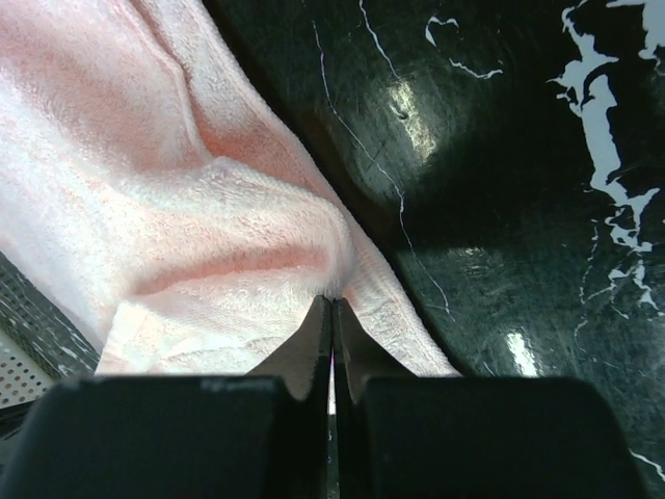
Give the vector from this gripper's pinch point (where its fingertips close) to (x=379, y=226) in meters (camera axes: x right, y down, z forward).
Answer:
(0.017, -0.030, 0.000)

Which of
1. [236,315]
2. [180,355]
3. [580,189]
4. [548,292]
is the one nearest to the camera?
[580,189]

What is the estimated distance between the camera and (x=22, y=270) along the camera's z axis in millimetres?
316

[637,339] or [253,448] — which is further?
[637,339]

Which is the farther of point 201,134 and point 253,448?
point 201,134

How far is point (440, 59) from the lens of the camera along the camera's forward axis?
10.8cm

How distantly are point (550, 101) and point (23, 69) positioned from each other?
187mm

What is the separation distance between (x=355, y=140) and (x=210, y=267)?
10.1cm

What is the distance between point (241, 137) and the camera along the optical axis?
0.481 feet

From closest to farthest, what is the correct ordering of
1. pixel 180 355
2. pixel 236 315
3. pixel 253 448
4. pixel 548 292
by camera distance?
pixel 253 448 < pixel 548 292 < pixel 236 315 < pixel 180 355

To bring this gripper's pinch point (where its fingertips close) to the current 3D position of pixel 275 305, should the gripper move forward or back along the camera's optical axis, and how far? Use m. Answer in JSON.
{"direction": "forward", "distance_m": 0.022}

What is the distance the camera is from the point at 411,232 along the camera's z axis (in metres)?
0.14

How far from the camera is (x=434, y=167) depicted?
12.6 cm

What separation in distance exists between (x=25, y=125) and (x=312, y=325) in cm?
18.7

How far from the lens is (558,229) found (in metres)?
0.12

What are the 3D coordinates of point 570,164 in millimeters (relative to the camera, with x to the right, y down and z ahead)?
(63, -24, 108)

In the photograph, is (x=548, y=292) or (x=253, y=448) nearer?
(x=253, y=448)

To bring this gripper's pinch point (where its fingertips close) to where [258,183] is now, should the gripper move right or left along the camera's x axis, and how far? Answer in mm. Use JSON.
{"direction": "left", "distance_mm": 26}

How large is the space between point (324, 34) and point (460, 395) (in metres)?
0.12

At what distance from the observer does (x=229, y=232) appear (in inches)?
6.79

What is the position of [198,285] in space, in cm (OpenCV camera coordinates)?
(-6.7, 1.5, 19.9)

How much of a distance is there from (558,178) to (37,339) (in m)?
0.55

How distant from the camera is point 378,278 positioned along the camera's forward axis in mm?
158

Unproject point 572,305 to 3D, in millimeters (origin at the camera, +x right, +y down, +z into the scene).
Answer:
(76, 17, 131)

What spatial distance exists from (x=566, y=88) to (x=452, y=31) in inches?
1.25

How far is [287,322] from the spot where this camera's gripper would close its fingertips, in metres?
0.04

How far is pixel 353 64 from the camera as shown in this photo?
0.12 m
